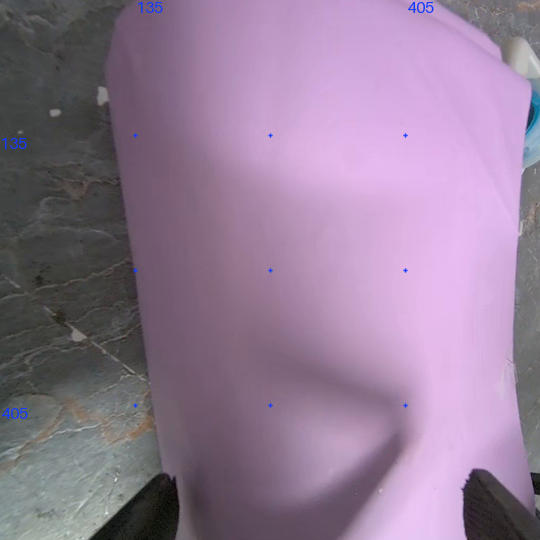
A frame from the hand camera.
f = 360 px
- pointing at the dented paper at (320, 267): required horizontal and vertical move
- right 0.1 centimeters, up 5.4 centimeters
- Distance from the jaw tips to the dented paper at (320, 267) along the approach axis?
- 1.9 centimeters
